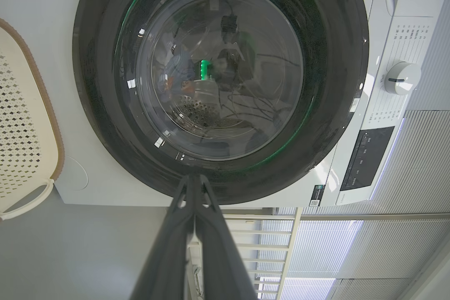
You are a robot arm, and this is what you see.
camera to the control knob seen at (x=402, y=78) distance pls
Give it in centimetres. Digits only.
29
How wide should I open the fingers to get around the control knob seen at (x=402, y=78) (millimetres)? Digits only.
45
